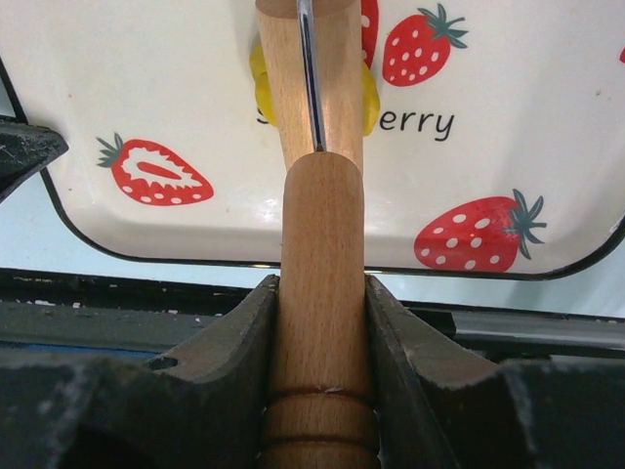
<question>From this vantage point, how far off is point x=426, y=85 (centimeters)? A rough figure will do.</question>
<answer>22 centimeters</answer>
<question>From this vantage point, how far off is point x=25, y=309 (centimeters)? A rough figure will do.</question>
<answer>34 centimeters</answer>
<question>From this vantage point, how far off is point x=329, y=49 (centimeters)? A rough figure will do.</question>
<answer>16 centimeters</answer>
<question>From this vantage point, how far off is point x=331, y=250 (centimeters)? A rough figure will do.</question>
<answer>12 centimeters</answer>
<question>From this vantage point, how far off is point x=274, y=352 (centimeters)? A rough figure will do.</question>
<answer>11 centimeters</answer>
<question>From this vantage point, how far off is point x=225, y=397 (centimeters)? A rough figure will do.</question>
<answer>7 centimeters</answer>
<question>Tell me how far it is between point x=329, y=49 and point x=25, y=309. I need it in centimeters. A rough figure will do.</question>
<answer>33 centimeters</answer>
